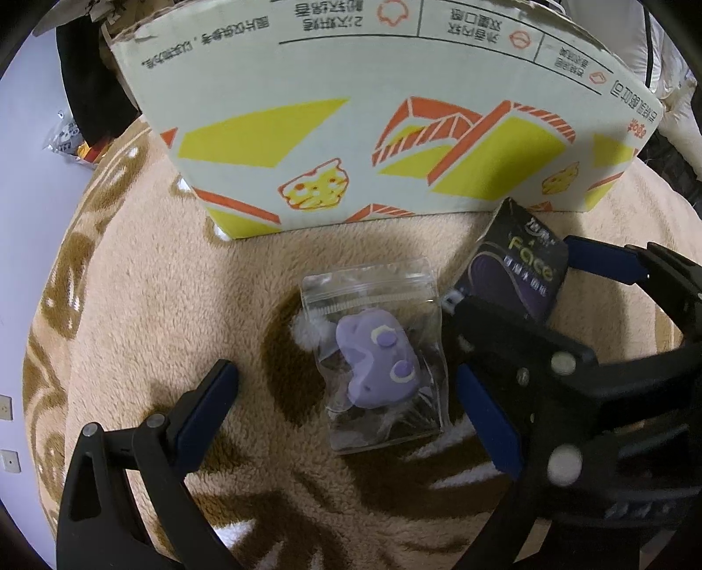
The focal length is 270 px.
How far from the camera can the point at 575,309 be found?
4.29 inches

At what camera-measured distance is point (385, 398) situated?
0.099 meters

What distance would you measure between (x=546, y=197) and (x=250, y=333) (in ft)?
0.558

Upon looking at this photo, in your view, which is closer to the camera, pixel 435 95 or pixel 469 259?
pixel 435 95

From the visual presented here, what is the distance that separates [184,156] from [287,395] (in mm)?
99

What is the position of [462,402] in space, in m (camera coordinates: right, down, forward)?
(0.046, 0.047, 0.095)

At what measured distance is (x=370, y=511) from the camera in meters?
0.086

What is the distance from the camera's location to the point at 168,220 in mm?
135

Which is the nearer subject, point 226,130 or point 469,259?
point 226,130

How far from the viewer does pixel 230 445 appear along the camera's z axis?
9.3cm

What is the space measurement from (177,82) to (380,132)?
66mm

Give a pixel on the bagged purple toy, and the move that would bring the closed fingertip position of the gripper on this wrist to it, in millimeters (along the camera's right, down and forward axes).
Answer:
(377, 363), offset (12, -5, -30)

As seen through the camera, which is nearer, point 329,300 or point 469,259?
point 469,259

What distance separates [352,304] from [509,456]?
0.276ft

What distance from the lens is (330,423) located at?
9.9cm

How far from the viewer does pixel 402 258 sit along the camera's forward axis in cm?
12.2

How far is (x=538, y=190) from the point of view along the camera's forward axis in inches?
4.37

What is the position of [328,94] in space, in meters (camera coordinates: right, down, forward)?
(-0.005, -0.055, 0.064)
